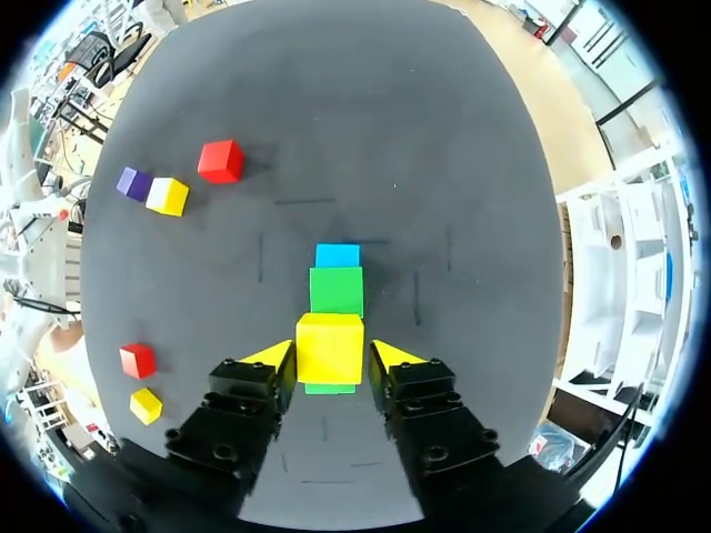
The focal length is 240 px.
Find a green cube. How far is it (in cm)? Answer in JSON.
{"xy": [337, 288], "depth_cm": 13.1}
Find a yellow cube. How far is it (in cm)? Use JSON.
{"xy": [329, 339], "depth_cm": 9.4}
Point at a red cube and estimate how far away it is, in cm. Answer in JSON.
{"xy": [220, 166], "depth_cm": 16.7}
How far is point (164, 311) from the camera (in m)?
0.186
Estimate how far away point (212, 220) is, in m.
0.192
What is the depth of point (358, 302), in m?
0.131
